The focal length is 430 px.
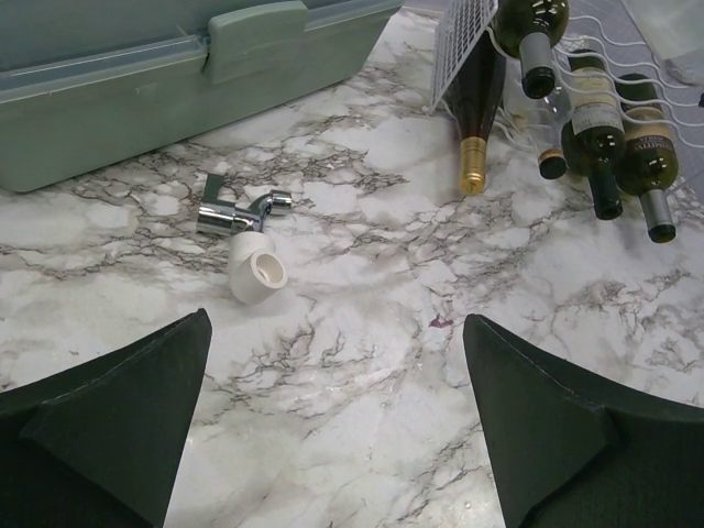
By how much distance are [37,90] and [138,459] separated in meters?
0.261

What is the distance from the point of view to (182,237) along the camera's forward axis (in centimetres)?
36.6

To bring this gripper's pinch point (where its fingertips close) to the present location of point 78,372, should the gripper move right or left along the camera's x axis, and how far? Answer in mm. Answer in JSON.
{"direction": "left", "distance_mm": 53}

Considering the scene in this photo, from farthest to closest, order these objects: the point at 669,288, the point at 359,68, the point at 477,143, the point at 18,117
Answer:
the point at 669,288 → the point at 359,68 → the point at 477,143 → the point at 18,117

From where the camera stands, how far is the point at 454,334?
0.415 m

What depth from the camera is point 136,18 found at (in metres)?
0.278

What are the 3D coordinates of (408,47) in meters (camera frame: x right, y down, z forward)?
(0.077, -0.321, 0.620)

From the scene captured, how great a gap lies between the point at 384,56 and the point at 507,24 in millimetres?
190

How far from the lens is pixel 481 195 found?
0.522 m

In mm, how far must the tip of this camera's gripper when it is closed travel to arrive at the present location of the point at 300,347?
217

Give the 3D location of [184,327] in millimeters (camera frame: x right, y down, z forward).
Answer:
(-51, 17, 128)

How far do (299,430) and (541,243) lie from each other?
0.365 metres

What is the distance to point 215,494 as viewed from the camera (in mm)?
289

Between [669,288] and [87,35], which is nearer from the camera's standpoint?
[87,35]

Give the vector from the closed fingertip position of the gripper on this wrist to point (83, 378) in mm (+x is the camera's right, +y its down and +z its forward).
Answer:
(-49, 4, -62)

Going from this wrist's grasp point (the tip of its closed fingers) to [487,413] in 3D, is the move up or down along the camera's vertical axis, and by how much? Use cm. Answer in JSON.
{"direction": "down", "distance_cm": 2.3}

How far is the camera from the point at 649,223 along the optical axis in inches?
21.79

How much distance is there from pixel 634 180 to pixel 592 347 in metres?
0.269

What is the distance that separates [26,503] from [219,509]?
254mm

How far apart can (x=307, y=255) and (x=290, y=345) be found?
0.290ft

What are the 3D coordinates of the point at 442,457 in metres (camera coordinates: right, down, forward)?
(0.072, 0.155, 0.355)

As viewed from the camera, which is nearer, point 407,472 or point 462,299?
point 407,472

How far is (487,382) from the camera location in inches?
4.91

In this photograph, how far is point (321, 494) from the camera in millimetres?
311

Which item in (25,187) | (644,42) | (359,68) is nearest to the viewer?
(25,187)

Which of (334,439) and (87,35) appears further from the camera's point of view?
(334,439)

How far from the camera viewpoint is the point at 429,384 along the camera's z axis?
0.382 meters
